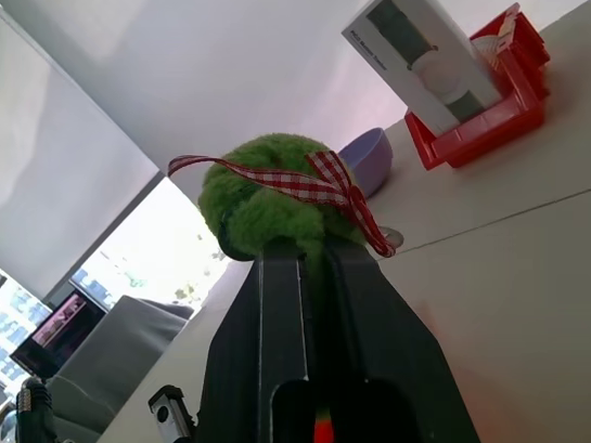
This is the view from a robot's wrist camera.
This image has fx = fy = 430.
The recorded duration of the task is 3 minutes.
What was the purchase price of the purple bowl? The photo cannot show its price.
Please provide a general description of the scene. A black gripper is positioned at a fluffy green object decorated with a red and white checked ribbon, above a pale surface. A purple bowl and a red plastic container with a white box in it are visible behind it. The view is tilted, with a bright window, a screen and a grey item of furniture on the left.
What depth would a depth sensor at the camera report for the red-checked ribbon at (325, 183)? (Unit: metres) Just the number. 0.103
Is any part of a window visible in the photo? Yes, it is.
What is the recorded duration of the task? 3 minutes
